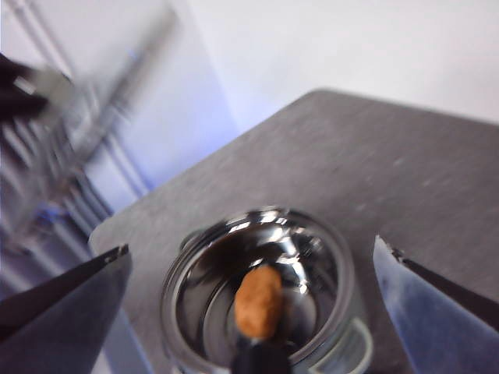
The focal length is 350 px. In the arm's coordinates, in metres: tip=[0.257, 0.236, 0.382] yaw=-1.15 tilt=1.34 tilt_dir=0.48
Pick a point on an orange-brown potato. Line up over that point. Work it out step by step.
Orange-brown potato: pixel (259, 295)
Where the gripper would land: below the picture
Gap right in the picture ≈ -0.053 m
Gap up in the picture ≈ 0.184 m
Picture right, in the arm's axes = (cos(yaw), sin(yaw)) = (cos(-1.15), sin(-1.15)) = (0.408, -0.913)
Picture up, in the arm's axes = (-sin(yaw), cos(yaw)) = (0.913, 0.408)
Move = gap right * picture right + gap up * picture up = -0.053 * (0.408, -0.913) + 0.184 * (0.913, 0.408) = (0.146, 0.123) m
New position = tip + move = (0.257, 0.236) + (0.146, 0.123) = (0.403, 0.359) m
Length of the move = sqrt(0.146^2 + 0.123^2) = 0.191 m
Lined up already (within 0.02 m)? 0.191 >= 0.02, so no
